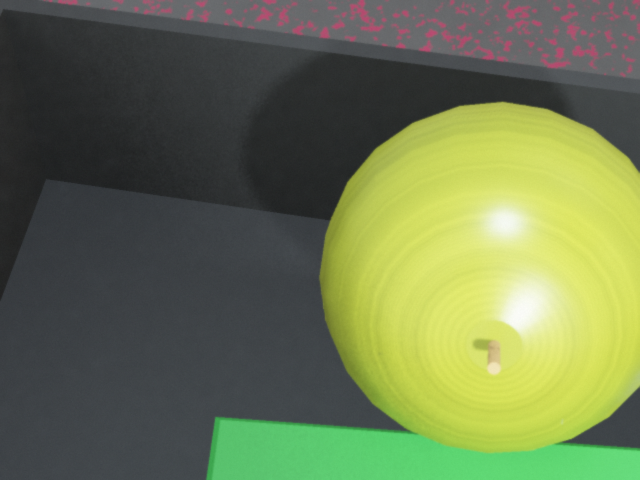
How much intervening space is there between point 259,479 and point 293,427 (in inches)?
0.58

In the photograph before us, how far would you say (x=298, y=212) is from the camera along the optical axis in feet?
1.407

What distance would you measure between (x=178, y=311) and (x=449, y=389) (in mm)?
137

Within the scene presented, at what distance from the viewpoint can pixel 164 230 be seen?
42.7 centimetres

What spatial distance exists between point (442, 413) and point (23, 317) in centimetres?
15.8

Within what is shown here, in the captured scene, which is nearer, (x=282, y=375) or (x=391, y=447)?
(x=391, y=447)

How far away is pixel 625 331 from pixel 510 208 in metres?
0.035

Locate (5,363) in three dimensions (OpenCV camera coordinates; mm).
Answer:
(-87, 34, 401)

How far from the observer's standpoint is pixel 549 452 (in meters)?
0.317

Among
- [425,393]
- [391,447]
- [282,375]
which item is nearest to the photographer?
[425,393]

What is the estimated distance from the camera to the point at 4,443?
1.267 feet

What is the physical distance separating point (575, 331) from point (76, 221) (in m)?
0.191

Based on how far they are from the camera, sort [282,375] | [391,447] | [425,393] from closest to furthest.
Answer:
[425,393] < [391,447] < [282,375]

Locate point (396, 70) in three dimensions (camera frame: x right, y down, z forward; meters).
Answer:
(0.020, -0.043, 0.372)

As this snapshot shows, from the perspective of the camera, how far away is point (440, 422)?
0.299 m

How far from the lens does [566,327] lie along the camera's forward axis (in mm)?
283

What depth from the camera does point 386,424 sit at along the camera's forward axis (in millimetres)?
389

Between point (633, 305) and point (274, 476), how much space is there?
0.086 meters

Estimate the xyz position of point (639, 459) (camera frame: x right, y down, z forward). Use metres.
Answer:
(0.070, 0.048, 0.316)

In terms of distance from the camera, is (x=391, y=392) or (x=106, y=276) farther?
(x=106, y=276)

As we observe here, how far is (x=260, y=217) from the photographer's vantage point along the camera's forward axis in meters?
0.430

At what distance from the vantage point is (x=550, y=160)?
0.289 metres
